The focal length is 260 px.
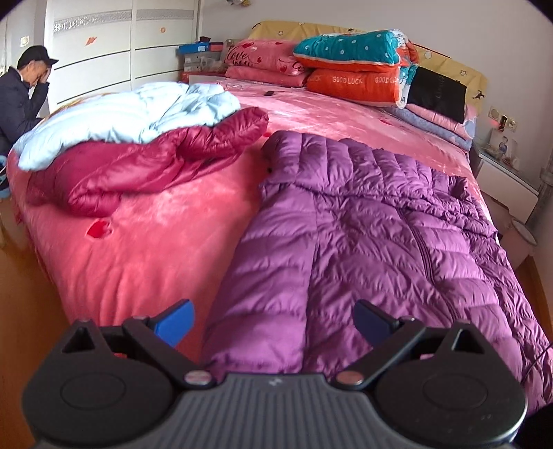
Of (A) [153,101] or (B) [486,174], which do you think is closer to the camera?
(A) [153,101]

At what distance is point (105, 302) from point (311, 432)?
0.265 meters

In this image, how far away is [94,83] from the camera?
4.563 ft

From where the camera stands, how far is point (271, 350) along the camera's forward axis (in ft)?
0.573

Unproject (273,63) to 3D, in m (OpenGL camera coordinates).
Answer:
(-0.006, 1.162, -1.388)

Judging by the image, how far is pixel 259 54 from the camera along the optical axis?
1.423m

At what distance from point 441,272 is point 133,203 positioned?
1.491 ft

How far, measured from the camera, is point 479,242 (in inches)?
14.81

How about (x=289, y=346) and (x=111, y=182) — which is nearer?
(x=289, y=346)

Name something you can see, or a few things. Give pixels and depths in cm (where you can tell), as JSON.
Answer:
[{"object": "pink bed", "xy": [138, 248], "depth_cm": 28.8}, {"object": "light blue coat", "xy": [131, 117], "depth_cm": 33.3}, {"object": "person", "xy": [20, 97]}, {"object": "dark red coat", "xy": [138, 166], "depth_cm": 31.8}]

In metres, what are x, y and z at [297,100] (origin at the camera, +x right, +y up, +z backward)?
(0.109, 0.665, -1.081)

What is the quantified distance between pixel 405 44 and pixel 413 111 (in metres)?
0.430

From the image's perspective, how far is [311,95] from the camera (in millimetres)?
1243

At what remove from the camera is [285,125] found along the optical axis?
0.726 metres

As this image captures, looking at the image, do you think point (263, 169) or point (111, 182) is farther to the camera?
point (263, 169)

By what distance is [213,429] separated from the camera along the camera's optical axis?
4.5 centimetres

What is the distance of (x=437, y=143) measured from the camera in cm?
102.0

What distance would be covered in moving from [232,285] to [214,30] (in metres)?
2.690
